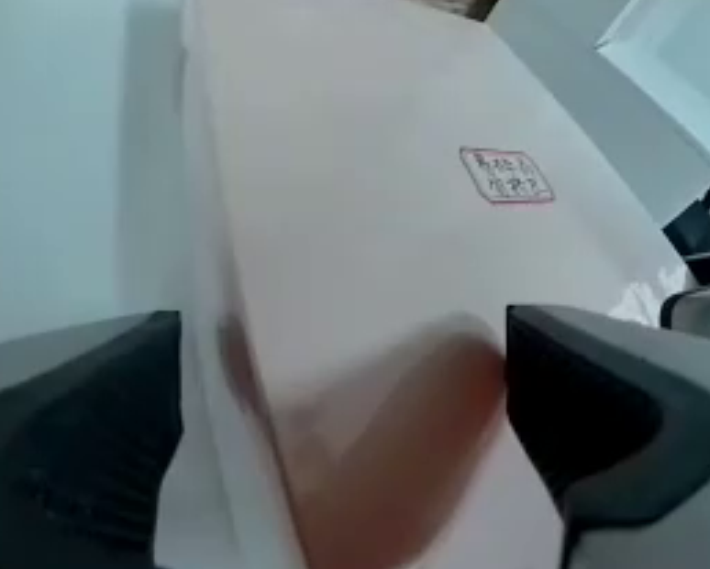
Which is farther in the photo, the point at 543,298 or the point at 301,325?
the point at 543,298

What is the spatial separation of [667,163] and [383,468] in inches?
34.08

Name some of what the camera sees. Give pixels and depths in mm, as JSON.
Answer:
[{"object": "folder", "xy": [392, 215], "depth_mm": 121}]

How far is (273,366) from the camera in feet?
0.314

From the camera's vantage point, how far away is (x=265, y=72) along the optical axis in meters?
0.120

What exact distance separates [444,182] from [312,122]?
0.048 metres

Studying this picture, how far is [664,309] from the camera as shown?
153mm

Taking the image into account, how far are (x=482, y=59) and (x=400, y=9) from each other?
0.053 metres

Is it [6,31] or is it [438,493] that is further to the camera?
[6,31]

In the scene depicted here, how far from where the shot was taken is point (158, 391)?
93 mm

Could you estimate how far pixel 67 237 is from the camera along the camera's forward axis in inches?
5.26

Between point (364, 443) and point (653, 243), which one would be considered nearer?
point (364, 443)

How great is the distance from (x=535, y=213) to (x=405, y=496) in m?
0.102

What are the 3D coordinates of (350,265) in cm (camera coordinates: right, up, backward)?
(-0.1, 0.5, -11.2)

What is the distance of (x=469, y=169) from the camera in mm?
140

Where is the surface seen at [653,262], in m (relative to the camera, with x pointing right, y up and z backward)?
(0.131, 0.001, -0.168)

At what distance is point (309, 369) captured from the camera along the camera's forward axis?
9.9cm

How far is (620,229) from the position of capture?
16.5 centimetres
